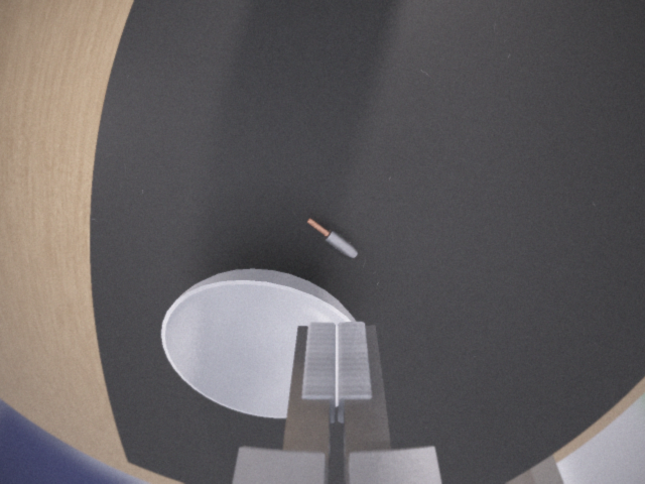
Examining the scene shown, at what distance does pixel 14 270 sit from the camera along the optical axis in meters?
1.114

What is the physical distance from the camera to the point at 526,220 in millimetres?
223

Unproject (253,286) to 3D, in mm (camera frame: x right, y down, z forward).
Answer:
(-57, 37, 251)

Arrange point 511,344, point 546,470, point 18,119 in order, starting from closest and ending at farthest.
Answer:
point 511,344
point 18,119
point 546,470

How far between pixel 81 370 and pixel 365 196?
7.295 ft

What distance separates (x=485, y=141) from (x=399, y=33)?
3.80 inches

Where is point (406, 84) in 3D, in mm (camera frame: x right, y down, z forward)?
(54, -102, 179)

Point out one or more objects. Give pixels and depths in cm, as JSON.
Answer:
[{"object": "plug", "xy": [336, 240], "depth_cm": 22.4}, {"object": "bowl", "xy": [245, 336], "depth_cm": 28.1}]

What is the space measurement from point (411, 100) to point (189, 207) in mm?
177

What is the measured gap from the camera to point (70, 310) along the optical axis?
1214 millimetres

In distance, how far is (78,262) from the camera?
1069 mm

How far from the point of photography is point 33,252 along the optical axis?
105.2 centimetres

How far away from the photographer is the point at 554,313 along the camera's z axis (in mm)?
276

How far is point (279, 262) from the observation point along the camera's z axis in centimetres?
24.5

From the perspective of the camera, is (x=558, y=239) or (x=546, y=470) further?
(x=546, y=470)

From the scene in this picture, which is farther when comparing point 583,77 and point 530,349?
point 530,349

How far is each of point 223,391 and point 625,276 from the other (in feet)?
1.583

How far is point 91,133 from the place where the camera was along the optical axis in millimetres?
815
